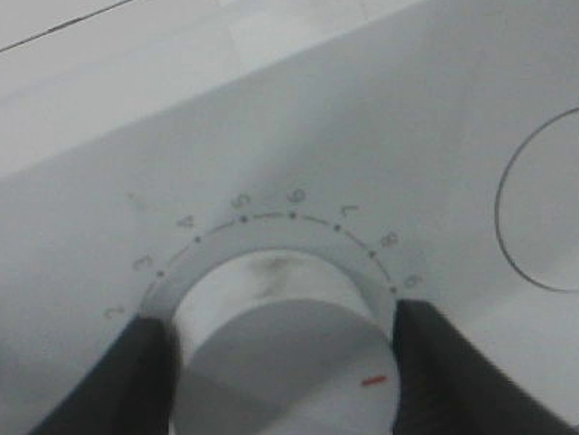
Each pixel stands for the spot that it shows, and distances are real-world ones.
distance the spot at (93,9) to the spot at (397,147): 68.4 centimeters.
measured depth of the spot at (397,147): 12.3 centimeters.
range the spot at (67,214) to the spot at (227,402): 3.8 centimeters.
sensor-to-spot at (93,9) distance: 73.7 centimeters.
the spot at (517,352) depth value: 14.1 centimeters.
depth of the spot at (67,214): 11.4 centimeters.
